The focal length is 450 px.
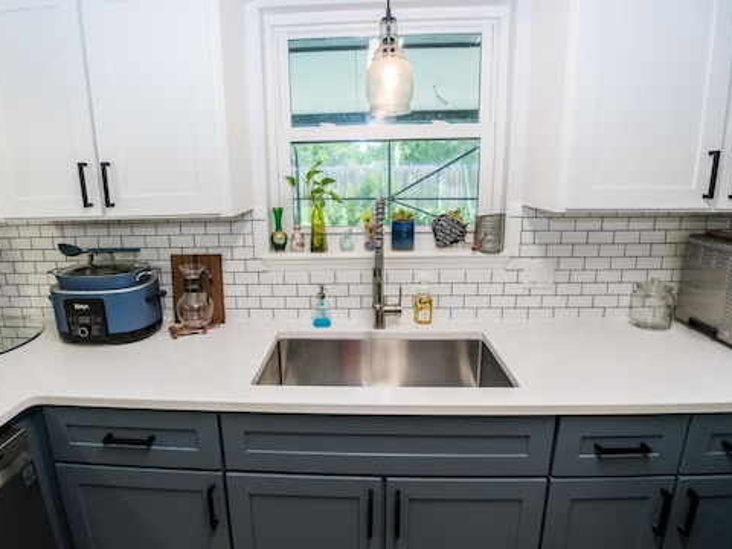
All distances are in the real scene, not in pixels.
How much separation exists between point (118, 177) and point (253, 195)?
49 centimetres

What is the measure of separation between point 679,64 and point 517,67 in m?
0.49

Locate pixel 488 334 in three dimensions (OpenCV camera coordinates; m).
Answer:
(0.46, 0.23, 1.74)

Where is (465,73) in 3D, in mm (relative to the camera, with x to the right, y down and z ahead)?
(390, -792, 1794)

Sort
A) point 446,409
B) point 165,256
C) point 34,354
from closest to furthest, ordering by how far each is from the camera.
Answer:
1. point 446,409
2. point 34,354
3. point 165,256

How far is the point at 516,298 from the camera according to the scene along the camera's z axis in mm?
1882

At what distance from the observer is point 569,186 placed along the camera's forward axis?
1.48 meters

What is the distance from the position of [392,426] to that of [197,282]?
0.95 metres

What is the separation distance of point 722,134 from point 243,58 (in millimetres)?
1611

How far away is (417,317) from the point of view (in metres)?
1.83

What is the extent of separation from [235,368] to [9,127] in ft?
3.68

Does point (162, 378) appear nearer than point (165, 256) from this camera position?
Yes

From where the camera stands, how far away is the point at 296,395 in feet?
4.14

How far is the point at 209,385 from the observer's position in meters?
1.31

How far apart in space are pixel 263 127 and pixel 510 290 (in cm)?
119

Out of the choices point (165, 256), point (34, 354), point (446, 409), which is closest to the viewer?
point (446, 409)

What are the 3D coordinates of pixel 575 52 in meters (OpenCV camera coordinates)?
(0.63, -0.67, 1.40)

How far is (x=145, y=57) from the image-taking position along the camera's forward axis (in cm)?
138

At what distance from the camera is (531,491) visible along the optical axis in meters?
1.32

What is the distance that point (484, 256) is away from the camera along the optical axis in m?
1.82

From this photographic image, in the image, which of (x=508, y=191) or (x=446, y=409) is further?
(x=508, y=191)

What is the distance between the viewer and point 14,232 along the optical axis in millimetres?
1794

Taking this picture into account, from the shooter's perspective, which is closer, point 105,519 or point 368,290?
point 105,519
